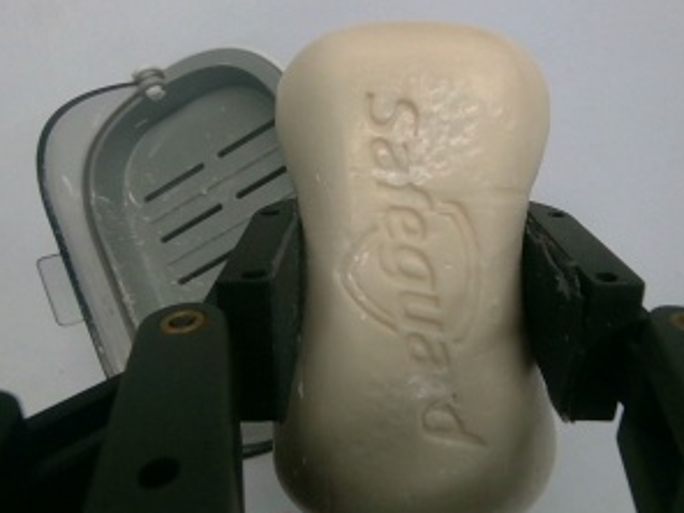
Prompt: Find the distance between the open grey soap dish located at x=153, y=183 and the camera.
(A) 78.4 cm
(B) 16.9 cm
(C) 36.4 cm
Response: (B)

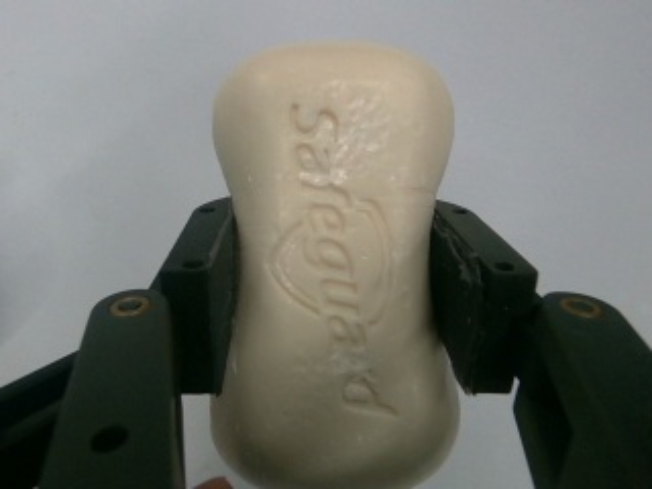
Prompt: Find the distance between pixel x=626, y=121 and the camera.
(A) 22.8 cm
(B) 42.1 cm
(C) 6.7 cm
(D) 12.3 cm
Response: (A)

